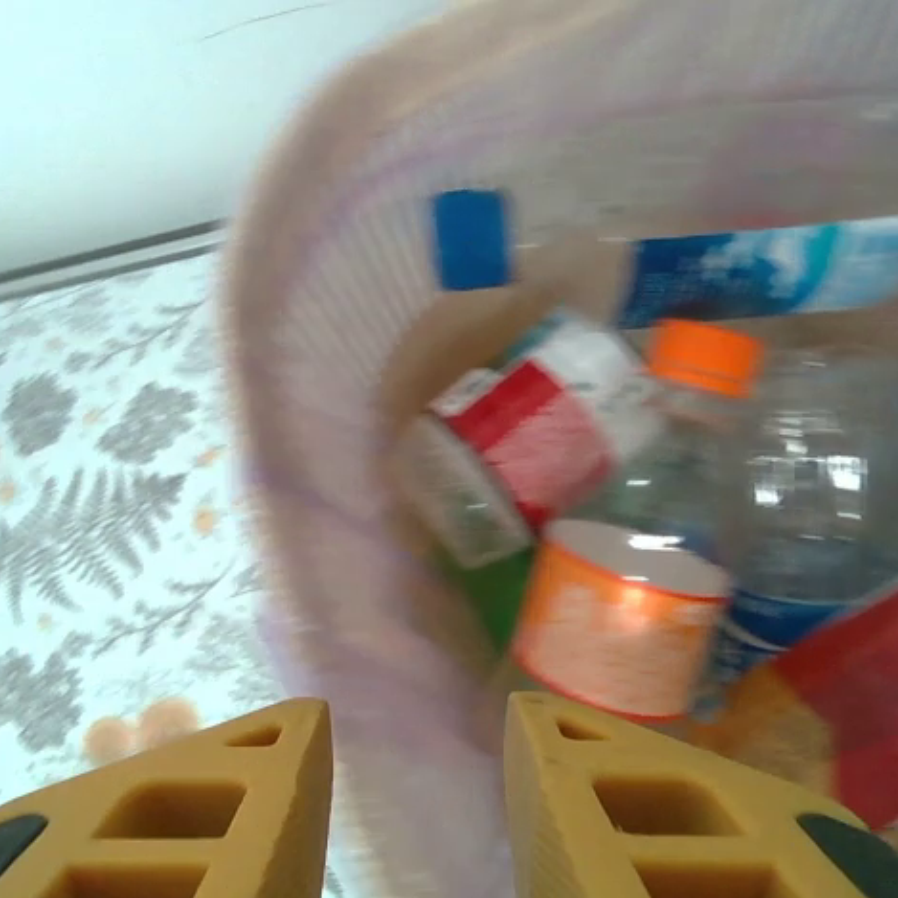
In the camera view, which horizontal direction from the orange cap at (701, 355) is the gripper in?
left

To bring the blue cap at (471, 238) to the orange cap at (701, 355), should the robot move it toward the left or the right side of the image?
right

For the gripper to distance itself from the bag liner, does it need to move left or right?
right

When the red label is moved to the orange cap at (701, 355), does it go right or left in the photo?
right

